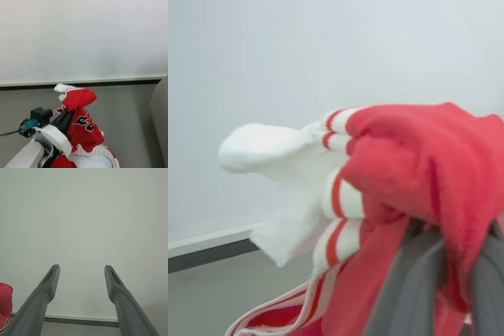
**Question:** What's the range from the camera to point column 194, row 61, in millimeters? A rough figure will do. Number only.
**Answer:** 534

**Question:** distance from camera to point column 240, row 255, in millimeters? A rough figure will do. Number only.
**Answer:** 761

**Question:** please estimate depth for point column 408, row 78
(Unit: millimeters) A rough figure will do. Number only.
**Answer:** 636

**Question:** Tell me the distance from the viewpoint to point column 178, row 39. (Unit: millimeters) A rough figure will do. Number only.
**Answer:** 514

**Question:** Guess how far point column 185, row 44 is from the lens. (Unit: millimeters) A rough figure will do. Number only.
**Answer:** 519

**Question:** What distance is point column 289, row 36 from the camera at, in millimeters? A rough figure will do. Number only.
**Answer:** 545

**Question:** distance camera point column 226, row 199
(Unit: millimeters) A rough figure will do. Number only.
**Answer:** 682

